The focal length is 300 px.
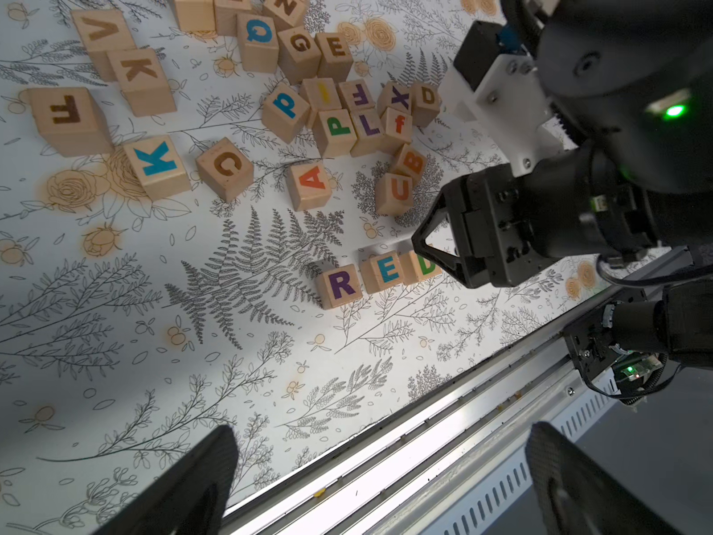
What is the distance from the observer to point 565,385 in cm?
36.4

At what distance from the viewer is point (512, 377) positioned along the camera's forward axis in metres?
0.339

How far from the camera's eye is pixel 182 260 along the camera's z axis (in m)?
0.245

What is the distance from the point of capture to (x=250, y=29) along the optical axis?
0.867 ft

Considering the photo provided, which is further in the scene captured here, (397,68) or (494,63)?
(397,68)

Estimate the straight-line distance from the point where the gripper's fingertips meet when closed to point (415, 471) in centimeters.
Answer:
23.5

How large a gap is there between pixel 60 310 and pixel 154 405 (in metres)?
0.085

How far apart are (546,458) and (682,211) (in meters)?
0.112

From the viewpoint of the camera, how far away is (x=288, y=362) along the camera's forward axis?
0.259 metres

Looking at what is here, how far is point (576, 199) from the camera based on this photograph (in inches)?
5.66

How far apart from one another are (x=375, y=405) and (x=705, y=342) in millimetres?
360

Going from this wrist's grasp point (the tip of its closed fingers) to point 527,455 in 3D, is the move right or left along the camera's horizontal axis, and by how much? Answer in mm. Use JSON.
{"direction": "right", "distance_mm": 46}

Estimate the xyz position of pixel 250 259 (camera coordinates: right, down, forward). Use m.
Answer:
(-0.089, -0.006, 0.262)

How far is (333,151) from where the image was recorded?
29.3 cm

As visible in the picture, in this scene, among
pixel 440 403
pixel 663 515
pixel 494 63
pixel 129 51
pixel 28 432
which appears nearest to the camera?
pixel 494 63

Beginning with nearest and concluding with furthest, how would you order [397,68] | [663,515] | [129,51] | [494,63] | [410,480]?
1. [494,63]
2. [129,51]
3. [410,480]
4. [397,68]
5. [663,515]

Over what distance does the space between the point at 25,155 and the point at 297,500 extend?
1.004ft

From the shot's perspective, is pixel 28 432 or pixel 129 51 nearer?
pixel 28 432

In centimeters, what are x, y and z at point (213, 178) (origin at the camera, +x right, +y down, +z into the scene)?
(-10.8, -6.3, 23.7)

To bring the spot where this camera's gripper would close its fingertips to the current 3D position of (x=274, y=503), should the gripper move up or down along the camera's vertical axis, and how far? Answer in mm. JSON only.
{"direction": "down", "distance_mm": 121}

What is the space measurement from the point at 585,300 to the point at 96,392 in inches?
20.99

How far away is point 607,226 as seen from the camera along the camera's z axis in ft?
0.443

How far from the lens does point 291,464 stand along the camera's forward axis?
247 millimetres

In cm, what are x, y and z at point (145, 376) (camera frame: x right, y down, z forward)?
(-14.8, 7.2, 22.5)

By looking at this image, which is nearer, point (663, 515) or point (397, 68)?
point (397, 68)

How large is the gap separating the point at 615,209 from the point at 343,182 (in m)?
0.225

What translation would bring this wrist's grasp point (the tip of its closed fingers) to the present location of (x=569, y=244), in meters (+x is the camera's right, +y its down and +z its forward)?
(0.110, -0.062, 0.061)
